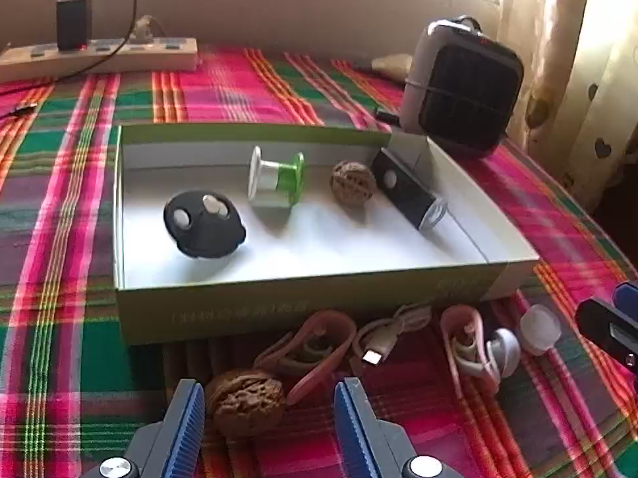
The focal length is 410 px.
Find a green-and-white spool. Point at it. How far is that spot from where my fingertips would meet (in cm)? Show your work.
Where the fingertips would meet: pixel (264, 391), depth ≈ 13.1 cm
Green-and-white spool: pixel (276, 184), depth ≈ 23.1 cm
Ahead = object depth - fingertip depth = 23.1 - 13.1 = 10.0 cm
Right of the fingertips ≈ 0.7 cm
Down from the fingertips ≈ -9.4 cm
Straight-line distance = √(ahead² + right² + down²) = √(10.0² + 0.7² + (-9.4)²) = 13.7 cm
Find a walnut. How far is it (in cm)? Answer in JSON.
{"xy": [243, 401], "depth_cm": 13.7}
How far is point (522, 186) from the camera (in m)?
0.371
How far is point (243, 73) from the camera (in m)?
0.437
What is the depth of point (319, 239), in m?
0.236
